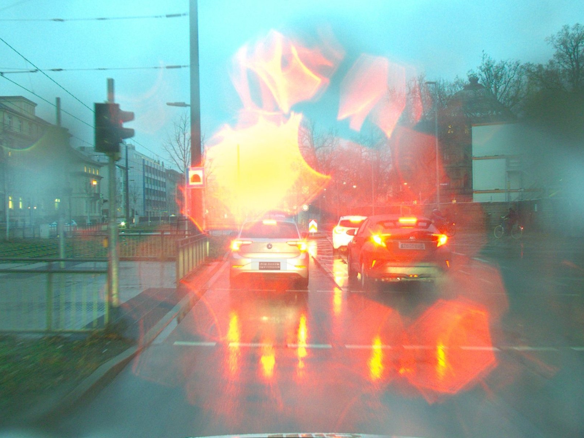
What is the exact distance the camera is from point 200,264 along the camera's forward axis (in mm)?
16106

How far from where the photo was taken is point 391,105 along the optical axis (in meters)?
72.4

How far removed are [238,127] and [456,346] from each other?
9.49m

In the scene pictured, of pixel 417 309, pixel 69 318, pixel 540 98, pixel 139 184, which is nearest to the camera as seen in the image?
pixel 69 318

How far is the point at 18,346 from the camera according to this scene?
6473mm

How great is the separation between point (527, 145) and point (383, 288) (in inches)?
1715

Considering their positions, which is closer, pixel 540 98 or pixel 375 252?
pixel 375 252

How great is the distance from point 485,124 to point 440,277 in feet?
144

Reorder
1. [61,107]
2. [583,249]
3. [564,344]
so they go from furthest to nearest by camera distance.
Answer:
[583,249]
[61,107]
[564,344]

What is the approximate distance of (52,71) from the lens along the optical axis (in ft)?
58.0

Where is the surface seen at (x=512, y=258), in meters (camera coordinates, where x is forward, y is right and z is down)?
(33.80, 12.55, 2.15)

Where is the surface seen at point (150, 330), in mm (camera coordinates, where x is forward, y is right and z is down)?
(7654, -1839, 1378)

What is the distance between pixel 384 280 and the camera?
1141 centimetres

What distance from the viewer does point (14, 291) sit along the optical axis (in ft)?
22.6

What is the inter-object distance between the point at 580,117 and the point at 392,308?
985 inches

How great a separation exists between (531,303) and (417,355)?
43.0 metres

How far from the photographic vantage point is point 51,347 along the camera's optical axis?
6.39 meters

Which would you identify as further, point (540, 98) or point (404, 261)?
point (540, 98)

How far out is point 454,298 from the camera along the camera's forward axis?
10515 millimetres

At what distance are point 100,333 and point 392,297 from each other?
6.07 metres

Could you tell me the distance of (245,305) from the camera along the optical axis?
11923 mm

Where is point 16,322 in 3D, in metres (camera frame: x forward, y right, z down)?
(6.92, -3.25, 1.17)

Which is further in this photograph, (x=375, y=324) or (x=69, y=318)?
(x=375, y=324)
